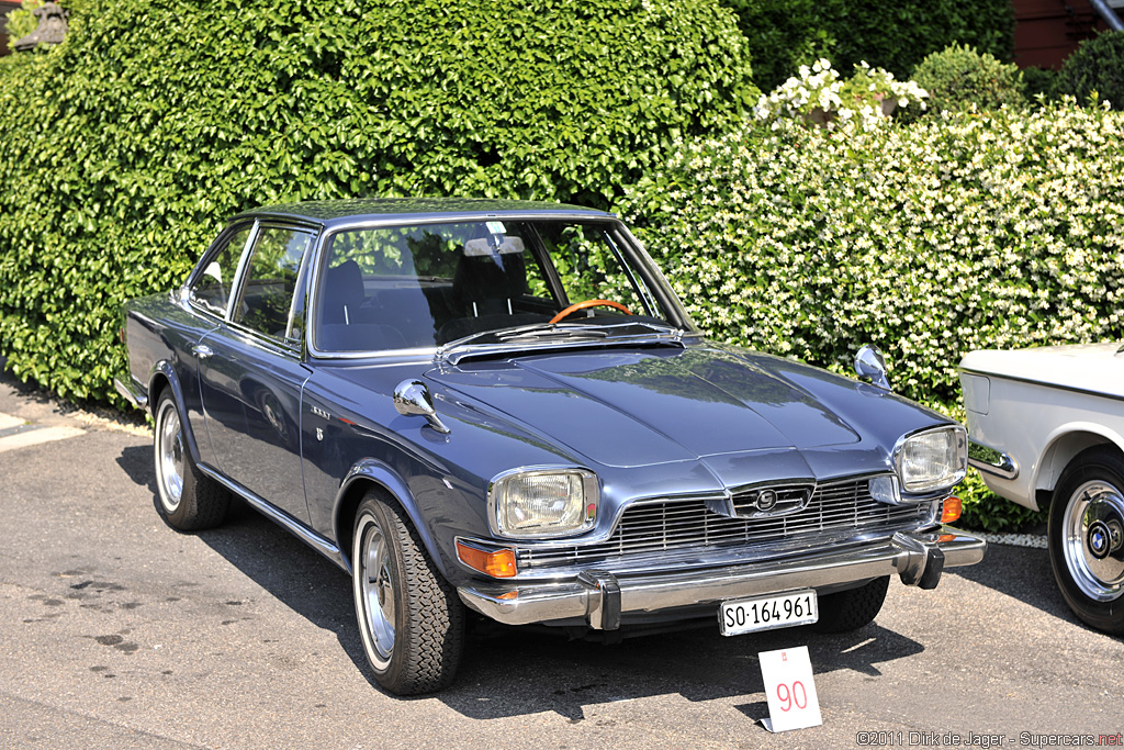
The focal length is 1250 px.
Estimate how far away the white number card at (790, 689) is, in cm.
411.3
